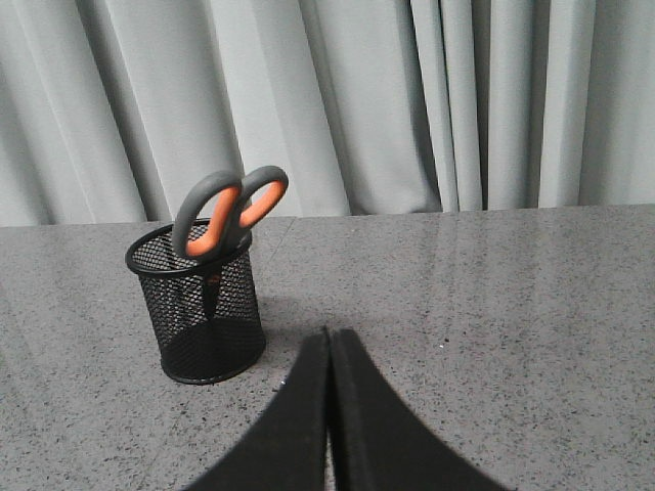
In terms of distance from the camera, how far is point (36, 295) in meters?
0.518

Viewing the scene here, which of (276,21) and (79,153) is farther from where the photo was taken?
(79,153)

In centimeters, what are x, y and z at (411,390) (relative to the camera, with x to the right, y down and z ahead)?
(5.3, 10.3, 33.4)

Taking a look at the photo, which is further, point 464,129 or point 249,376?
point 464,129

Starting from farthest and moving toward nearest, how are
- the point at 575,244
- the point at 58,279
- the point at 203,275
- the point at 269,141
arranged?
the point at 269,141 → the point at 58,279 → the point at 575,244 → the point at 203,275

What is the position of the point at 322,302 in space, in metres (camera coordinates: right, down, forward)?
(-0.008, 0.060, 0.447)

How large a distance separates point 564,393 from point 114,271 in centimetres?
44.9

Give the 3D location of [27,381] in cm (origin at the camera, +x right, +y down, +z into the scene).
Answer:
(-23.4, 11.2, 38.9)

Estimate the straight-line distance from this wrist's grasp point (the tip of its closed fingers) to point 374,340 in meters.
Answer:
0.278

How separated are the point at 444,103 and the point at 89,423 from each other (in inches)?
17.89

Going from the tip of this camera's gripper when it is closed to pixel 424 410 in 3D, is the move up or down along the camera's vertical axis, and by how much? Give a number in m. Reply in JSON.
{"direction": "down", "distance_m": 0.079}

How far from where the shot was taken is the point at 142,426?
0.332 m

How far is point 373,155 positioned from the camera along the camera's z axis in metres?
0.638

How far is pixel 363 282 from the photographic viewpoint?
47.1cm

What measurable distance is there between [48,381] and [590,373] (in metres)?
0.389

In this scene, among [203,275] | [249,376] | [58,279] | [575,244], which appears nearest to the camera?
[203,275]

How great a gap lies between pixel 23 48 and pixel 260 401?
0.589 m

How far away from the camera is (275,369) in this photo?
1.210 feet

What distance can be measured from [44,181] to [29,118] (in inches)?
3.57

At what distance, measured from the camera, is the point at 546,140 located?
1.836 feet

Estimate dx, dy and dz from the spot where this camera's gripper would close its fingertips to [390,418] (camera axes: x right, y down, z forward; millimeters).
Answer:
(8, -4, -41)

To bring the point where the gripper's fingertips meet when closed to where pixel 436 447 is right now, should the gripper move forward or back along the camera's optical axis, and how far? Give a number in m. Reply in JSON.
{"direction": "back", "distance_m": 0.048}

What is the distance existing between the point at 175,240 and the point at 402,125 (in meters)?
0.382

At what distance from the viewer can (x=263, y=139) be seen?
0.623m

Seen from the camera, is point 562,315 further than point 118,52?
No

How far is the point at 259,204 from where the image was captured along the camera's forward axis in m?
0.327

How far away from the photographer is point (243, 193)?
0.970 feet
